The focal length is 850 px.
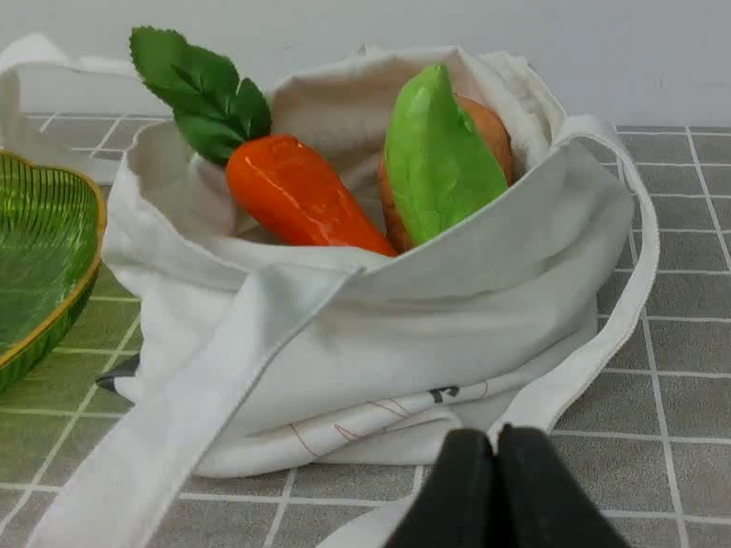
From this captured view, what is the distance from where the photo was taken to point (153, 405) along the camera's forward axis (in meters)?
0.244

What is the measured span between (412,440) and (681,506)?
4.07 inches

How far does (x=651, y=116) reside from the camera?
22.39 inches

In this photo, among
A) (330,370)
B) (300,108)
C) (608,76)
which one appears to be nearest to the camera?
(330,370)

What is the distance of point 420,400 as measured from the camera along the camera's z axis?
0.307 meters

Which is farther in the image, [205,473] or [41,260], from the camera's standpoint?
[41,260]

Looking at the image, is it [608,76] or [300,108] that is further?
[608,76]

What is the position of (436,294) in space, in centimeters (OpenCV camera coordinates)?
(2.5, 0.7, 29.8)

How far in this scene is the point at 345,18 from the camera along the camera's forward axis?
1.802 ft

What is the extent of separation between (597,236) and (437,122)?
0.084 metres

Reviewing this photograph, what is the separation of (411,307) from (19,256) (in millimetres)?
242

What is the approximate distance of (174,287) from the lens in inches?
12.31

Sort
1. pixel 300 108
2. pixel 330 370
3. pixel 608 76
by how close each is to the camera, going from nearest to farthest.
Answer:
pixel 330 370
pixel 300 108
pixel 608 76

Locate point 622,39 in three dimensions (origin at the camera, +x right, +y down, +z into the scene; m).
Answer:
(0.164, -0.151, 0.535)

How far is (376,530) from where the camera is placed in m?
0.302

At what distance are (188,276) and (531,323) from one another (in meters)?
0.125

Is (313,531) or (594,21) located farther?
(594,21)

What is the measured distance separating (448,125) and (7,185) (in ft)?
0.876

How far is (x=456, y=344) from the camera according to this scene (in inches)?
11.88

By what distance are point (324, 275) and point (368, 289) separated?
2.1 centimetres

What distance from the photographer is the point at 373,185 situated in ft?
1.457

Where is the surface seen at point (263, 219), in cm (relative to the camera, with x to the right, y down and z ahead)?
(-4.3, -2.4, 37.3)

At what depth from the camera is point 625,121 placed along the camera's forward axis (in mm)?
573
